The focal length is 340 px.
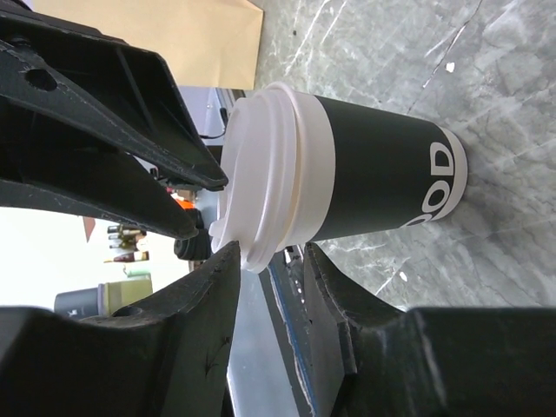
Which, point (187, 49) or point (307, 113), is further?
point (187, 49)

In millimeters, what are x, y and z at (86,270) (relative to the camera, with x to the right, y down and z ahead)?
(-1488, 482, 2550)

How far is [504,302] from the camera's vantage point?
0.589 feet

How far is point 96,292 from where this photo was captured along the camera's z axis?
230.6 cm

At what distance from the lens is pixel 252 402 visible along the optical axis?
643 millimetres

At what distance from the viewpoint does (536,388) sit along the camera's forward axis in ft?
0.096

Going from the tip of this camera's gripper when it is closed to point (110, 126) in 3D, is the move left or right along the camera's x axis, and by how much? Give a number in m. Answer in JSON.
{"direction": "left", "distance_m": 0.065}

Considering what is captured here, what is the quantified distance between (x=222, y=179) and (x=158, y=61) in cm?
7.2

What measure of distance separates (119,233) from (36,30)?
2.929 metres

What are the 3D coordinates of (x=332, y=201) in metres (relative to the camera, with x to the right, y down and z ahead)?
(0.020, -0.002, 0.144)

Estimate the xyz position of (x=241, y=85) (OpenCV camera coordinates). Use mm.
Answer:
(-66, -184, 518)

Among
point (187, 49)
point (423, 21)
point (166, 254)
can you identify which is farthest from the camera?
point (166, 254)

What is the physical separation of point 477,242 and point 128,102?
0.198 m

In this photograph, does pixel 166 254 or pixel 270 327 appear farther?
pixel 166 254

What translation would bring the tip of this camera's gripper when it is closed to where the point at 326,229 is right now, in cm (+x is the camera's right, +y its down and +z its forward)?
(2.4, -0.8, 0.6)

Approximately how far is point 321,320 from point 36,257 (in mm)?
3061

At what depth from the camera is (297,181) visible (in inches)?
5.25

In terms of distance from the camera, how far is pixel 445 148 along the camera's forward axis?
183 millimetres

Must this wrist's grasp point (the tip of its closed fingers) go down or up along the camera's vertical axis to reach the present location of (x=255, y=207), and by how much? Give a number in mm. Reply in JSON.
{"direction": "up", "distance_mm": 18}

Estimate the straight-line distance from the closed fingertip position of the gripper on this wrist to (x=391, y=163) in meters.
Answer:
0.067

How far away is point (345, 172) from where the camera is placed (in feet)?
0.469

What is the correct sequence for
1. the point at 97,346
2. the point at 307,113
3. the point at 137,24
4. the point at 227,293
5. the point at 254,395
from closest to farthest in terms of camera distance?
the point at 97,346
the point at 227,293
the point at 307,113
the point at 137,24
the point at 254,395

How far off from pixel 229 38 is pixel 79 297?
2.361m

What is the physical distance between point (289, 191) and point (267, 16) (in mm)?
411

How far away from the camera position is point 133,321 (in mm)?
62

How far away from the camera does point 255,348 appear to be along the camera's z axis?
59.3 cm
